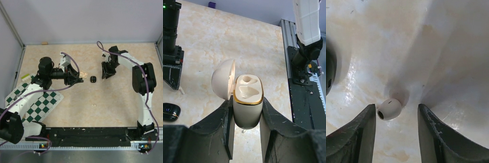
Q: What's the 3D distance the tiny white earbud at x=389, y=108 to the point at x=486, y=56? (Unit: centimetres) Digits only.
A: 7
Q: Please verify whether the lens is less than 30 centimeters from the tiny white earbud at x=389, y=108. True or false?
A: True
Q: How far from the camera would you say the point at x=367, y=40 is? (Unit: centimetres) Digits only.
A: 13
Q: How do the point at x=335, y=6 and the point at x=458, y=31 compare, which is closer to the camera?
A: point at x=458, y=31
Q: Estimate the camera's range to the point at x=450, y=62. (Unit: centimetres) Digits only.
A: 12
Q: Please report the distance between the lens and the point at x=400, y=20. (Unit: centimetres) Digits only.
A: 12
